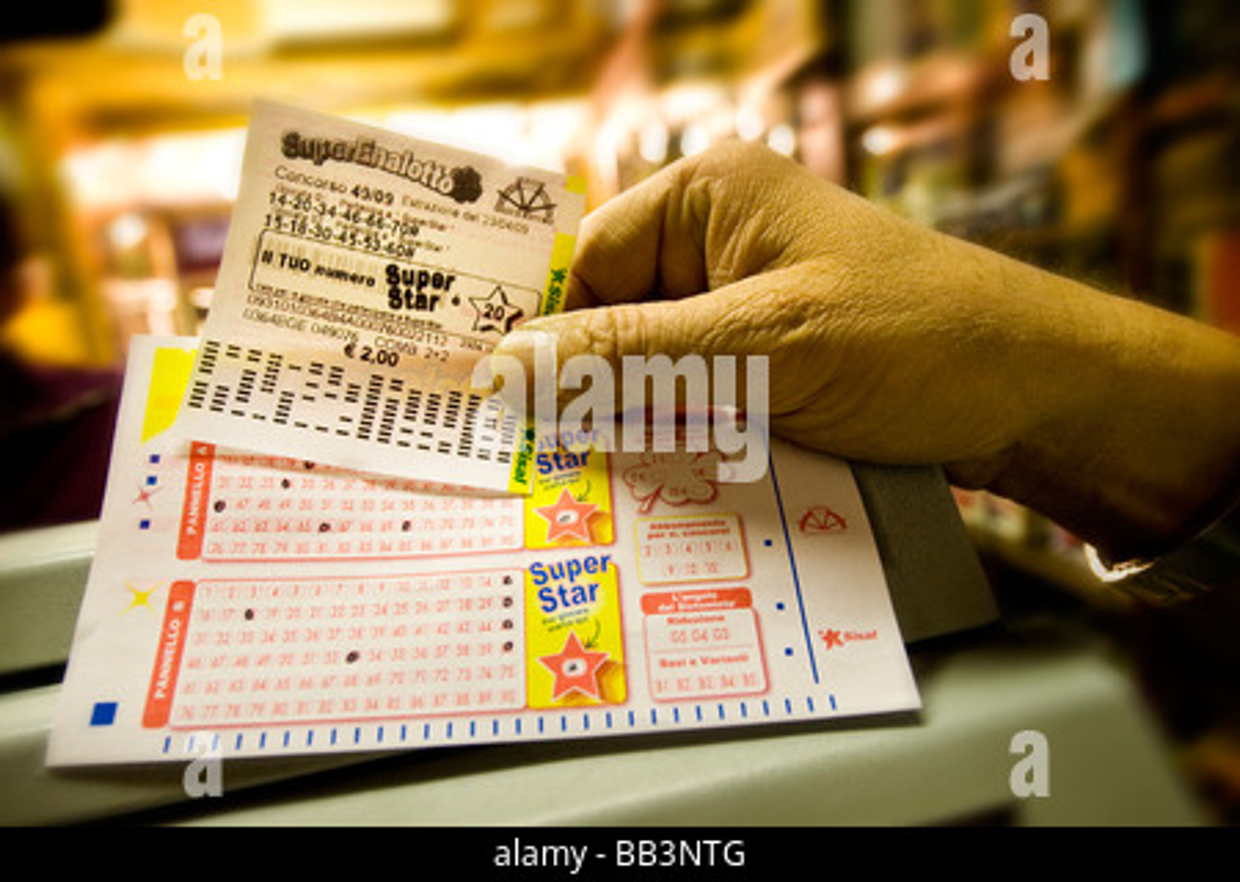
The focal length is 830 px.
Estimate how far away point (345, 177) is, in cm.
17.6
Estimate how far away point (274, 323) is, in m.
0.177
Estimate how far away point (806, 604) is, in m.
0.169
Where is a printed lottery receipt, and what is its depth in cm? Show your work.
Pixel: (376, 301)
Edges: (257, 450), (489, 158)
Size in pixels = √((489 − 257)² + (450 − 158)²) = 373 px
Real size ≈ 8.0 cm
Depth = focal length × real size / size in pixels = 830 × 8.0 / 373 = 17.8 cm
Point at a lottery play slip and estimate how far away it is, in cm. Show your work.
Pixel: (420, 530)
Edges: (122, 406), (907, 662)
Size in pixels = √((907 − 122)² + (662 − 406)²) = 826 px
Real size ≈ 17.0 cm
Depth = focal length × real size / size in pixels = 830 × 17.0 / 826 = 17.1 cm
